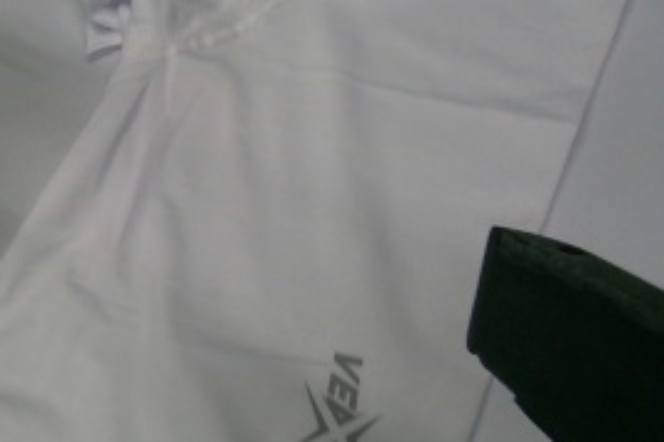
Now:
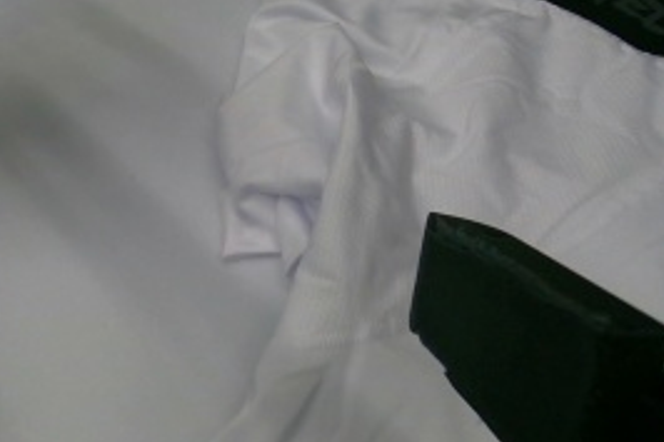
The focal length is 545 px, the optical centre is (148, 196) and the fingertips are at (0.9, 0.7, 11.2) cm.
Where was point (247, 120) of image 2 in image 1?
out of view
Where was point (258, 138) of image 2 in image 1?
out of view
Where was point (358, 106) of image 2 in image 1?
out of view
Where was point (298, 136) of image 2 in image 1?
out of view
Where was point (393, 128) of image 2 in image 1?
out of view
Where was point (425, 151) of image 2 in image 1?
out of view
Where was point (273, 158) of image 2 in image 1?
out of view
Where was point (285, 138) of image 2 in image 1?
out of view
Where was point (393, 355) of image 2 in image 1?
[196, 62]
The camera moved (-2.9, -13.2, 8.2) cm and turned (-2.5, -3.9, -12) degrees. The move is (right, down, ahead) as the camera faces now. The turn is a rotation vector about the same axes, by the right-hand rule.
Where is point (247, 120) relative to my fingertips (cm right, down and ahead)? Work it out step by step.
Same point in image 1: out of view, so can't triangulate
Depth ≈ 26.1 cm
Right of the camera = (x − centre x) × depth ÷ focal length = (247 − 148) × 26.1 ÷ 545 = 4.7 cm
Down from the camera = (y − centre y) × depth ÷ focal length = (120 − 196) × 26.1 ÷ 545 = -3.6 cm
From the fingertips = (right, down, depth) − fingertips = (4.7, -3.6, 26.1) − (0.9, 0.7, 11.2) = (3.8, -4.3, 14.9) cm
Would the fingertips close on that exact spot? no
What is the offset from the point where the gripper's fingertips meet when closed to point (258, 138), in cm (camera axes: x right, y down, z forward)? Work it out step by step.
Same point in image 1: out of view, so can't triangulate
Depth ≈ 25.2 cm
Right of the camera = (x − centre x) × depth ÷ focal length = (258 − 148) × 25.2 ÷ 545 = 5.1 cm
Down from the camera = (y − centre y) × depth ÷ focal length = (138 − 196) × 25.2 ÷ 545 = -2.7 cm
From the fingertips = (right, down, depth) − fingertips = (5.1, -2.7, 25.2) − (0.9, 0.7, 11.2) = (4.2, -3.4, 14.0) cm
Would the fingertips close on that exact spot? no
